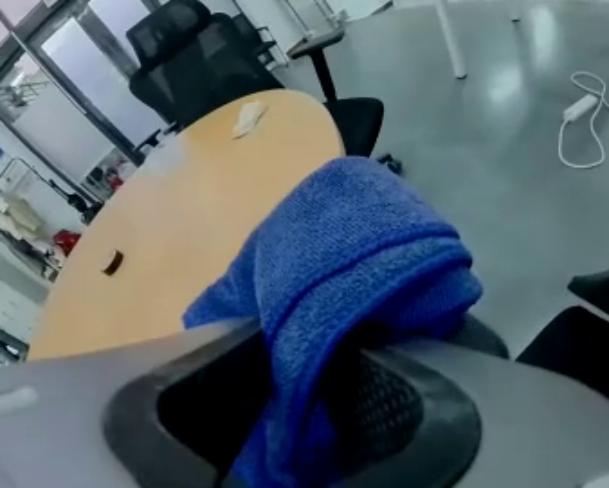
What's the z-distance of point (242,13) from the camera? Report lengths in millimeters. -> 2759 mm
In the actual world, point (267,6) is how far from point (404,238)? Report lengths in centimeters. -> 418 cm
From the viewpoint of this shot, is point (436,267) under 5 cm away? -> no
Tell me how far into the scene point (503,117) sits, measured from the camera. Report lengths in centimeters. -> 108 cm
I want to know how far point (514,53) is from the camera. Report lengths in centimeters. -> 123 cm
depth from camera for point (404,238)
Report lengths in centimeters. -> 9 cm
